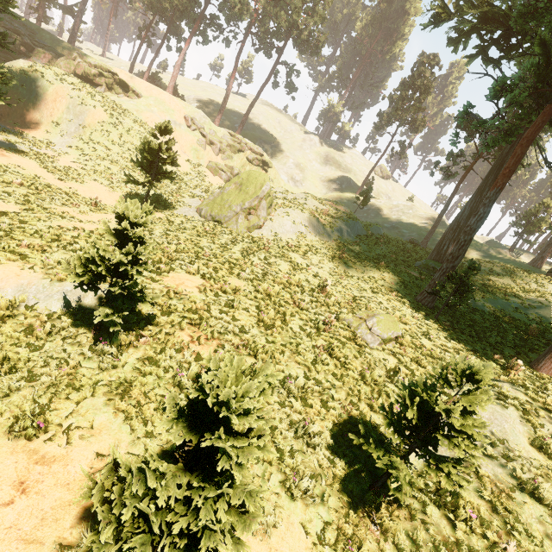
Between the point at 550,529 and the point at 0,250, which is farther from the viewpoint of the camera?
the point at 0,250

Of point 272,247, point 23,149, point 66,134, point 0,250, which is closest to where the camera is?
point 0,250

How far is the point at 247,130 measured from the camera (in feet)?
197

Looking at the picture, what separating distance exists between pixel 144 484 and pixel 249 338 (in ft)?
20.2

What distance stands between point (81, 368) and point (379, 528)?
6932mm

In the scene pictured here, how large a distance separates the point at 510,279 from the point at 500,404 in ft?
78.4

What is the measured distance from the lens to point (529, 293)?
23.4m

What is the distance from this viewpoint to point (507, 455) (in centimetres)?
704

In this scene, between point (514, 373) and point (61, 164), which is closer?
point (514, 373)

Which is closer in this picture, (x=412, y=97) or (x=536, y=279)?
(x=536, y=279)

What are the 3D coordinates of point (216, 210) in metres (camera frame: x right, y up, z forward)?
(-4.29, 4.80, 20.06)

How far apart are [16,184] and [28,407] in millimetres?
14600

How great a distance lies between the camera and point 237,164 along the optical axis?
147 feet

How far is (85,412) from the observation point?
532 cm

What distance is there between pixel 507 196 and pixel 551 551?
331 ft

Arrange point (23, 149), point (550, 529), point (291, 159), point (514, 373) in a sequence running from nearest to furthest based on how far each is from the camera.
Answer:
point (550, 529)
point (514, 373)
point (23, 149)
point (291, 159)

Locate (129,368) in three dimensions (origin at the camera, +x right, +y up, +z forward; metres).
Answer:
(-3.45, -2.19, 6.51)

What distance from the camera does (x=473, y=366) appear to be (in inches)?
190

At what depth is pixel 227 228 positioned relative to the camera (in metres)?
19.2

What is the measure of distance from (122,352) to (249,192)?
15.9m

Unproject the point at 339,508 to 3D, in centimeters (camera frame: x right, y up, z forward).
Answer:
(124, -455, 540)

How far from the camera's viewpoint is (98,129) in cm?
2595

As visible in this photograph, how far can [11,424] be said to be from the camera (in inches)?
183
